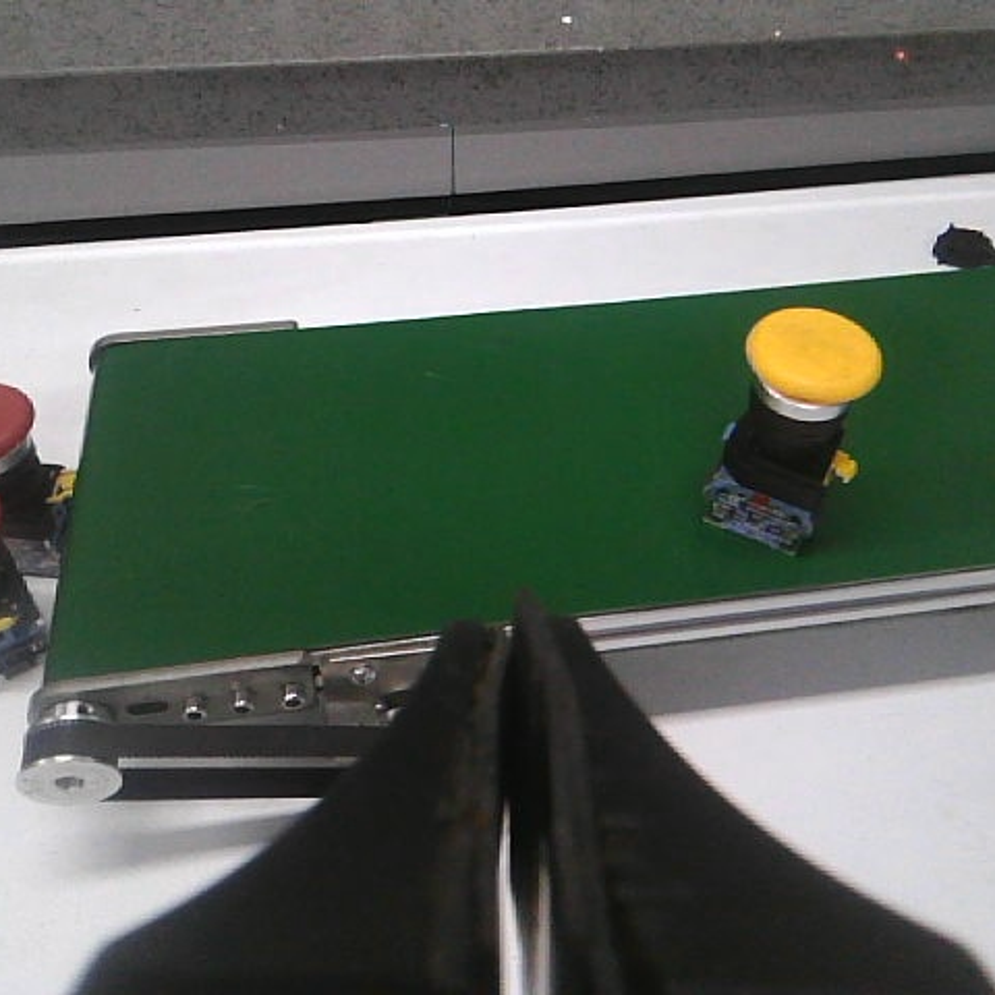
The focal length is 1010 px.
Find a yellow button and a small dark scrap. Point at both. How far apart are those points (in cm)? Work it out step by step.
Yellow button: pixel (811, 353), depth ≈ 29.3 cm
Small dark scrap: pixel (964, 247), depth ≈ 54.8 cm
Gap across the image ≈ 17.7 cm
Depth gap = 54.8 − 29.3 = 25.5 cm
Total distance = √(gap across the image² + depth gap²) = √(17.7² + 25.5²) = 31.0 cm
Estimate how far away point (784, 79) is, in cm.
54.4
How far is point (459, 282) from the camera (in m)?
0.536
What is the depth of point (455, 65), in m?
0.510
